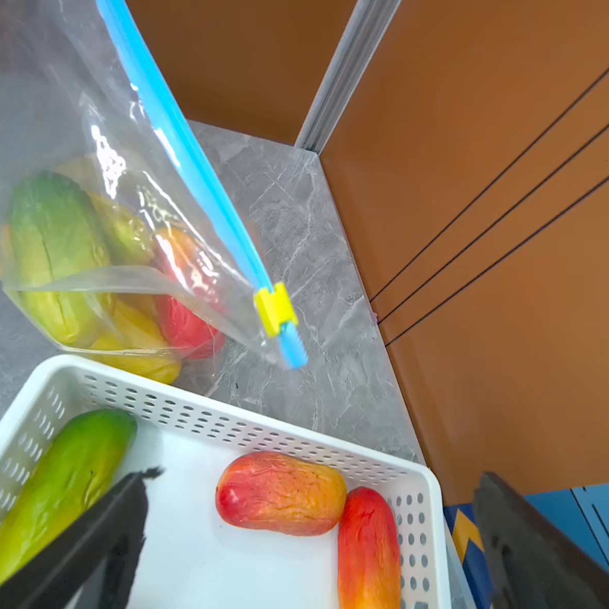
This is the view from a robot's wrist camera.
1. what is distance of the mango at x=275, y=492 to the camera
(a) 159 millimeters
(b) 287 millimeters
b
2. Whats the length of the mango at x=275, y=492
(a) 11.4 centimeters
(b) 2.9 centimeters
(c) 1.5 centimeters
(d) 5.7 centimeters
a
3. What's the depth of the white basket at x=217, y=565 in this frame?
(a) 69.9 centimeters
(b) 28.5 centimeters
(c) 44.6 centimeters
b
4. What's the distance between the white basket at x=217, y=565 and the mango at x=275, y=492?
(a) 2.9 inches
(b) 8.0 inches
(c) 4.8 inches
a
